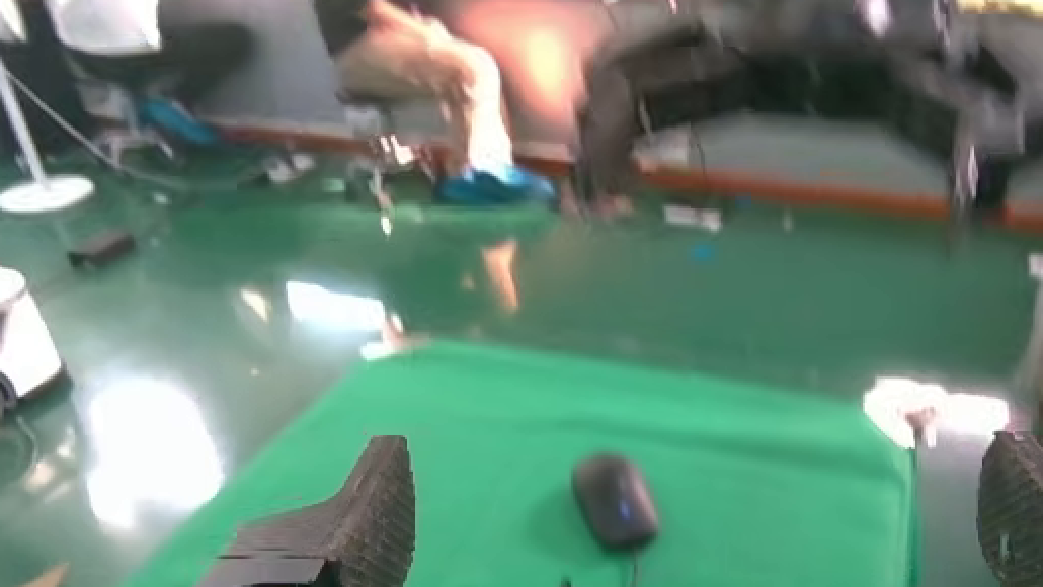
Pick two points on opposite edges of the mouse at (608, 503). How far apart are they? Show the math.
Physical size ≈ 5.3 cm
Endpoints: (584, 513), (648, 489)
Apparent size = sqrt((648 - 584)^2 + (513 - 489)^2) = 68 px
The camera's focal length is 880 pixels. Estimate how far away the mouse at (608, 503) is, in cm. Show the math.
Depth = focal length * physical size / apparent size = 880 * 5.3 / 68 = 68.6 cm
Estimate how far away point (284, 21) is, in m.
3.338
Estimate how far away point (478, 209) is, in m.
3.061
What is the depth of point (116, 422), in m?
2.017
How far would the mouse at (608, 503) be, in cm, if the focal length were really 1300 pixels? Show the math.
Depth = focal length * physical size / apparent size = 1300 * 5.3 / 68 = 101.3 cm
